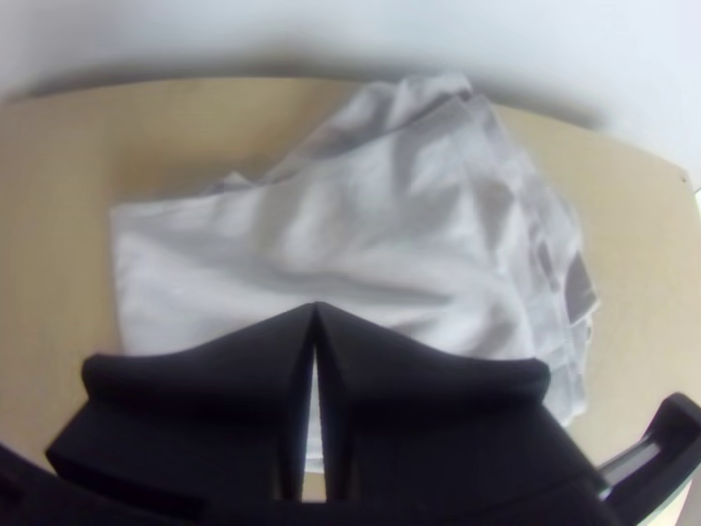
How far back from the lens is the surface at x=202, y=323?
approximately 17 centimetres
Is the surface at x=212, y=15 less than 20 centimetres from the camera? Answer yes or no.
no
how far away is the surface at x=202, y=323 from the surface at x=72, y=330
approximately 15 centimetres
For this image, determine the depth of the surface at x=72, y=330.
approximately 20 centimetres
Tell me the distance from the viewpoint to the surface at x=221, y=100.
approximately 28 centimetres
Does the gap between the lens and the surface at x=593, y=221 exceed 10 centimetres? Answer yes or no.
yes
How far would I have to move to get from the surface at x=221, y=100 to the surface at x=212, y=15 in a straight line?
approximately 16 centimetres
